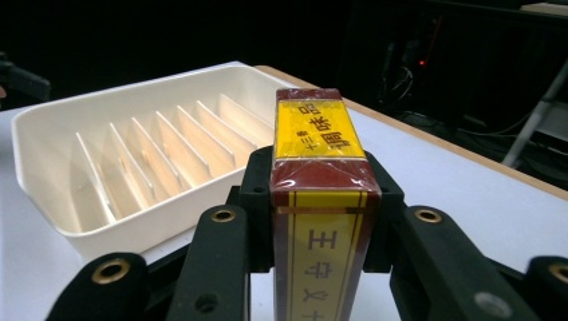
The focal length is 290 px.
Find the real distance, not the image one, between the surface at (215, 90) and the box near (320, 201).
30.9cm
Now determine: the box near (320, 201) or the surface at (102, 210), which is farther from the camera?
the surface at (102, 210)
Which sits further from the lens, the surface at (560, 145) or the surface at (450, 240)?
the surface at (560, 145)
